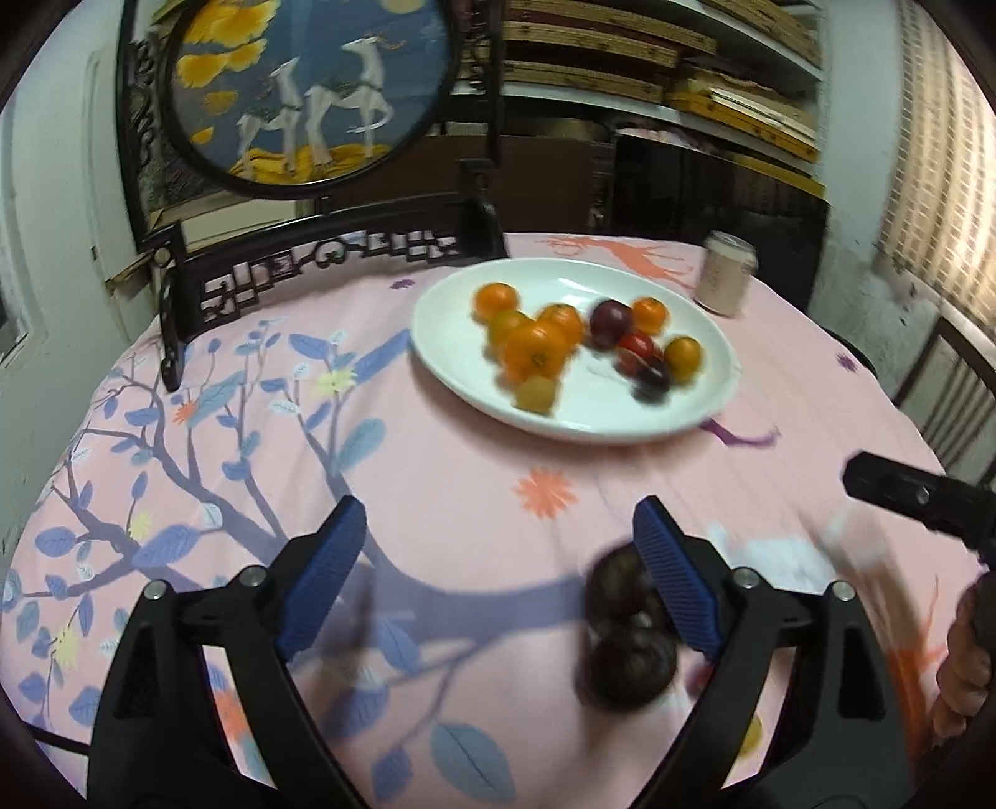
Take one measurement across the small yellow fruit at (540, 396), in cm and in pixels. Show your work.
Actual size ≈ 2.6 cm
Edges: (514, 389), (555, 400)
Size in the image = sqrt((555 - 514)^2 + (400 - 389)^2) = 42 px
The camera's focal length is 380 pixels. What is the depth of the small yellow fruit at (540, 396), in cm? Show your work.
Depth = focal length * actual size / size in the image = 380 * 2.6 / 42 = 23.5 cm
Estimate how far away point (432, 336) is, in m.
0.282
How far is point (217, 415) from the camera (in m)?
0.234
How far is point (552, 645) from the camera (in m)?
0.139
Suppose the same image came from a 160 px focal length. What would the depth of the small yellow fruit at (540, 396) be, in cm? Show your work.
Depth = focal length * actual size / size in the image = 160 * 2.6 / 42 = 9.9 cm
